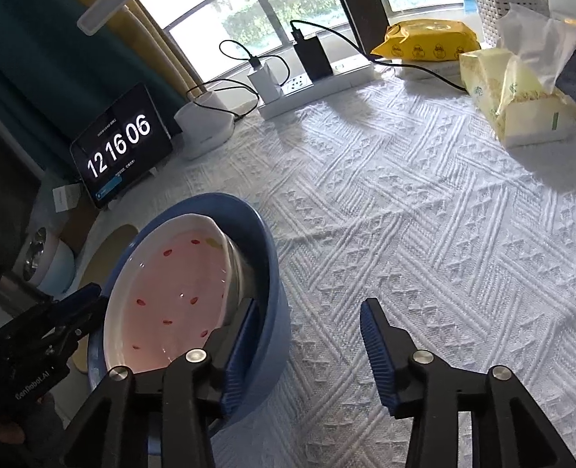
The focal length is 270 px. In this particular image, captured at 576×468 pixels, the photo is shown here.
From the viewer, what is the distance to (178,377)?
69mm

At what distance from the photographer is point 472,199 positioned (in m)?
0.17

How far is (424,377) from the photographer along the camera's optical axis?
0.07m

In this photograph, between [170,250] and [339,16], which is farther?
[339,16]

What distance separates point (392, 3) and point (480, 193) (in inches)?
74.21

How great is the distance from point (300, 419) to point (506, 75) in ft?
1.05

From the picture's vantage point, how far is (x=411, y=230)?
184 mm

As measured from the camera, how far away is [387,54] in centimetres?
28.8

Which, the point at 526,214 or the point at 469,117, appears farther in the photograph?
the point at 469,117

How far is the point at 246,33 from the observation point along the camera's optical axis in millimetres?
1527

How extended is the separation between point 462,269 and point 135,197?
1.730ft

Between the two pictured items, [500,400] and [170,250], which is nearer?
[500,400]

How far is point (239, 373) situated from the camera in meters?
0.08

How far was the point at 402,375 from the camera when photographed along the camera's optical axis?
2.72 inches

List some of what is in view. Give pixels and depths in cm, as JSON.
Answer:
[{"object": "tissue box", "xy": [519, 102], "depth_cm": 13.8}, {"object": "pink bowl", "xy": [172, 298], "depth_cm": 18.9}]

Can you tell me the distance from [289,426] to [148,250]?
0.15 m

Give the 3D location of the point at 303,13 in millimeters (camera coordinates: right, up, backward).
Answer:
(67, 1480, -1398)

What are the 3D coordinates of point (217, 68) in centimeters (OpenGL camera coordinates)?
(-56.5, 125.5, -176.9)
